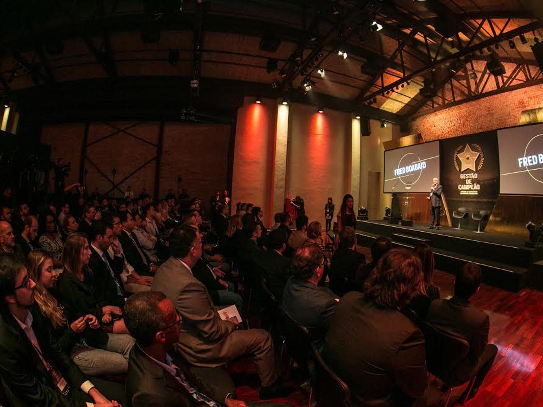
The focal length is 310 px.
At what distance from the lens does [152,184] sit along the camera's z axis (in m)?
12.0

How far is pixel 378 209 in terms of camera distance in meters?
12.9

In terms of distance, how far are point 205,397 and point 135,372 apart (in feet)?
1.13

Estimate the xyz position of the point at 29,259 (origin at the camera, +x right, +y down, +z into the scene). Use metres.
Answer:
(-1.46, 0.34, 1.90)

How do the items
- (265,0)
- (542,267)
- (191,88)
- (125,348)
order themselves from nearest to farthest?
(125,348) → (542,267) → (265,0) → (191,88)

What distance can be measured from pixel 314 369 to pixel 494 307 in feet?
12.5

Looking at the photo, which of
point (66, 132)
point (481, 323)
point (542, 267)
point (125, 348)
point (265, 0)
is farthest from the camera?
point (66, 132)

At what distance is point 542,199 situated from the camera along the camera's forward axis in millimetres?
7197

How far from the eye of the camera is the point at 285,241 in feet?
10.7

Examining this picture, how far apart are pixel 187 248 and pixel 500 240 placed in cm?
684

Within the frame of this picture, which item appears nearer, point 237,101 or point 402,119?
point 237,101

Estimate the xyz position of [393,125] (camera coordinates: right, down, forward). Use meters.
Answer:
(5.21, -3.33, 13.09)

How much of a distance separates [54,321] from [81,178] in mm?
12044

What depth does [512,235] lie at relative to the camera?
760 cm

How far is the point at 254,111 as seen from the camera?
34.4ft

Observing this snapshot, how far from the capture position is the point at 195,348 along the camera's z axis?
1.92 m

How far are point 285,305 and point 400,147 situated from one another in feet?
33.8

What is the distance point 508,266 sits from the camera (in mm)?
5344

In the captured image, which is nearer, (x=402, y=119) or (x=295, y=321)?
(x=295, y=321)

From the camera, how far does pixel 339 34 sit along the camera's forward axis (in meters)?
6.74

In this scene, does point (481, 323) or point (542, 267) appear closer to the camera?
point (481, 323)

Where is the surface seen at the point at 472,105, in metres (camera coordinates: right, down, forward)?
(6.92, -3.39, 10.45)

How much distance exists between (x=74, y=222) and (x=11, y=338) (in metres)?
3.05
